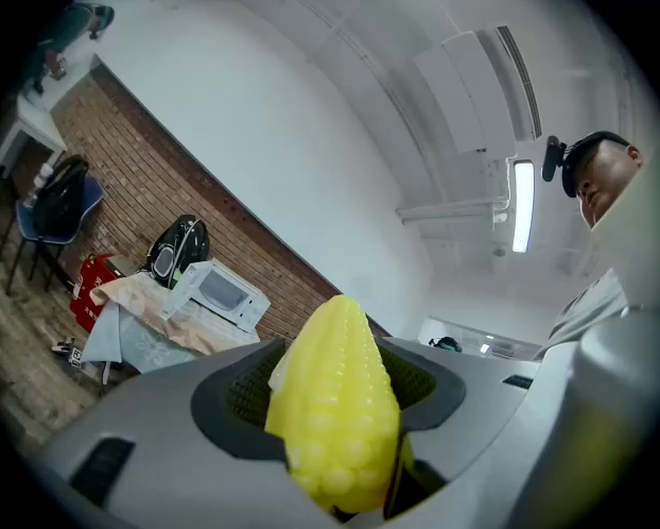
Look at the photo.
Can you tell how far the spot at pixel (238,293) is from the camera? Roughly is fine.
Approx. 0.96 m.
Estimate how far from the lens the spot at pixel (459,295) is. Roughly is fine.
Approx. 2.37 m.
depth of the spot at pixel (273,225)
Roughly is fine.
Approx. 1.10 m.
What's the spatial distance between the spot at pixel (459,295) and the spot at pixel (435,373)? Roughly is fine.
Approx. 3.26 m.
Please compute the straight-line distance between the spot at pixel (265,266) and the spot at pixel (273,225). Roughly is fine.
Approx. 0.34 m.
Is the spot at pixel (435,373) more in the foreground than the spot at pixel (261,165)? True or false?
True.
If I'm looking through this camera, how far away is the spot at pixel (265,266)? Roughly is fine.
Approx. 1.23 m.
Depth estimate for the spot at pixel (242,370), please. Roughly is fine.
Approx. 0.07 m.
